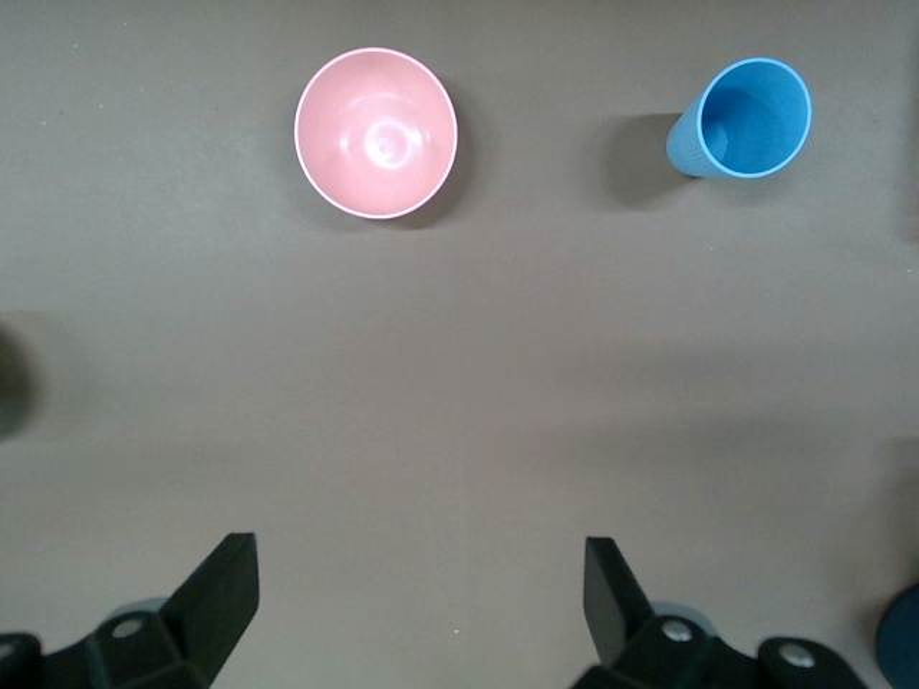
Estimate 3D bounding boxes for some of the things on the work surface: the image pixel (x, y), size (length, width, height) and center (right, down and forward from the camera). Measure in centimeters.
blue cup: [753, 119], [8.4, 8.0, 10.5], [21.4, -17.5, 45.1] cm
pink bowl: [376, 132], [13.3, 13.0, 5.1], [-7.0, -17.9, 48.6] cm

